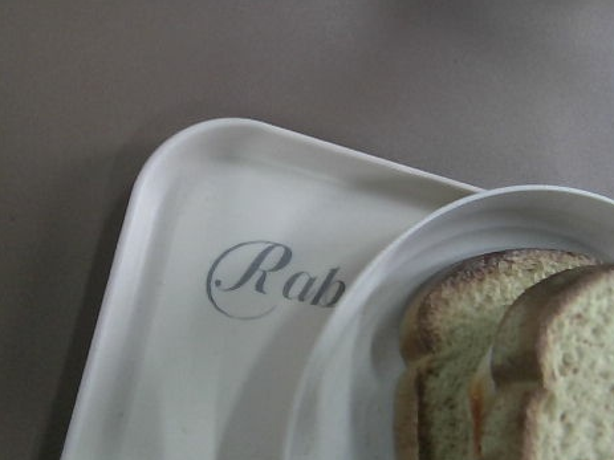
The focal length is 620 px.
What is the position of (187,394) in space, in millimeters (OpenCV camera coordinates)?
(-37, 51, 192)

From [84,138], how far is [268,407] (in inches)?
4.14

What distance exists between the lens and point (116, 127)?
201mm

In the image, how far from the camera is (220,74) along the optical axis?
21.8cm

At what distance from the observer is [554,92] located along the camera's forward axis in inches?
10.64

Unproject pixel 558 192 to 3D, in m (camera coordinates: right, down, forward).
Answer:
(0.086, -0.013, 0.211)

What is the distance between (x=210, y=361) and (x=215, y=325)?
1.1cm

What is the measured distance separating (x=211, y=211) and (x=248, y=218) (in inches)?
0.51

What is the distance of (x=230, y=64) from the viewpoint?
22.0cm

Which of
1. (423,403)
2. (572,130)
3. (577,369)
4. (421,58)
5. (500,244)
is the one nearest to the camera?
(577,369)

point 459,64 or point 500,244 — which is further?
point 459,64

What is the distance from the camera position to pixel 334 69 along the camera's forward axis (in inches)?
9.23

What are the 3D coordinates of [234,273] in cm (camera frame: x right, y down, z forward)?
(-2.4, 1.5, 20.4)

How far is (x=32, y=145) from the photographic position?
7.53 inches

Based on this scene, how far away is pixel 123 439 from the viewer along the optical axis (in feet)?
0.599

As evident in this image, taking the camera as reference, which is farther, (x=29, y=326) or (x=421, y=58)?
(x=421, y=58)

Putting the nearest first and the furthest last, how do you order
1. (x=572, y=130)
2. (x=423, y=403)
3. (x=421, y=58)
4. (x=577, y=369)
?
(x=577, y=369) < (x=423, y=403) < (x=421, y=58) < (x=572, y=130)

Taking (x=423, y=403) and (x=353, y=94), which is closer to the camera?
(x=423, y=403)

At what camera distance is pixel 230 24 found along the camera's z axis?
0.223m

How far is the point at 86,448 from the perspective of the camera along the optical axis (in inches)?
6.93

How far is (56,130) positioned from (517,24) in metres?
0.197

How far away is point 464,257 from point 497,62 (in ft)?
0.325

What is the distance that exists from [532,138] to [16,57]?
20.0 centimetres
